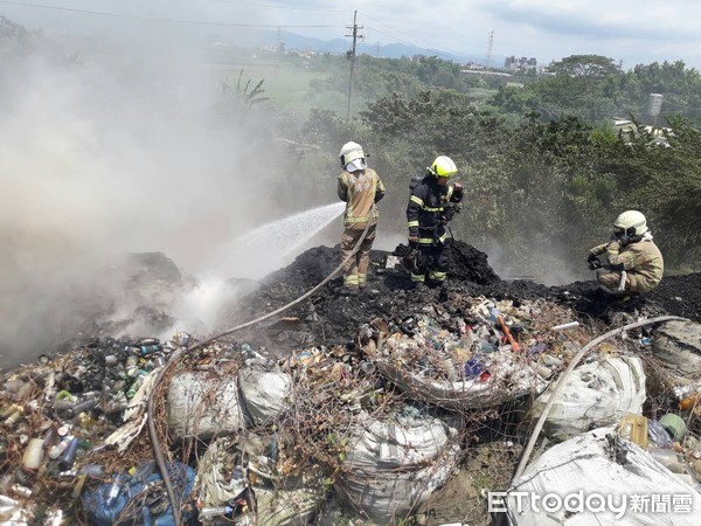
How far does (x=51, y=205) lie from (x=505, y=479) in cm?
803

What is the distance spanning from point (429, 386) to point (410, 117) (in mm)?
20994

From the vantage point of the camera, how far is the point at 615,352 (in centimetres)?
471

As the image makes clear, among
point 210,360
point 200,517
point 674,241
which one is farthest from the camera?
point 674,241

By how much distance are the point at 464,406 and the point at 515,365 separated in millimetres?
590

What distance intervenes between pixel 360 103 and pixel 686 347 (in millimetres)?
45953

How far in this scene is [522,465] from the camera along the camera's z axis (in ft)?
13.0

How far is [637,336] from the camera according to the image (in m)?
5.38

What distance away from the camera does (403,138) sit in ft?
70.3

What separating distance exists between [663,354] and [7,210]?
29.4 feet

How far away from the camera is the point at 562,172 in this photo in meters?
13.9

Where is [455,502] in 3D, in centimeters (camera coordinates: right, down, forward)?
(86, 197, 415)

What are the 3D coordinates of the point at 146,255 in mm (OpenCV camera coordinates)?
(-2944, -110, 7266)

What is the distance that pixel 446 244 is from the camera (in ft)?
21.4

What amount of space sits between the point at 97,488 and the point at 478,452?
122 inches

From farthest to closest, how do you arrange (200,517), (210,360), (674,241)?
(674,241) > (210,360) > (200,517)

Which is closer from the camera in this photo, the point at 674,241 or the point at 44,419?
the point at 44,419

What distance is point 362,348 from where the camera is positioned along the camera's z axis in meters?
4.70

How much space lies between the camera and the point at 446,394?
13.4ft

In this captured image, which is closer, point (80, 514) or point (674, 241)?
point (80, 514)

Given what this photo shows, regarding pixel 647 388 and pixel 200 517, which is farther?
pixel 647 388

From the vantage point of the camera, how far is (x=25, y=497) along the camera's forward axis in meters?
3.63

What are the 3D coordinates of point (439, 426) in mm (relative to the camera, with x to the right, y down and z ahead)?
(728, 1327, 4098)
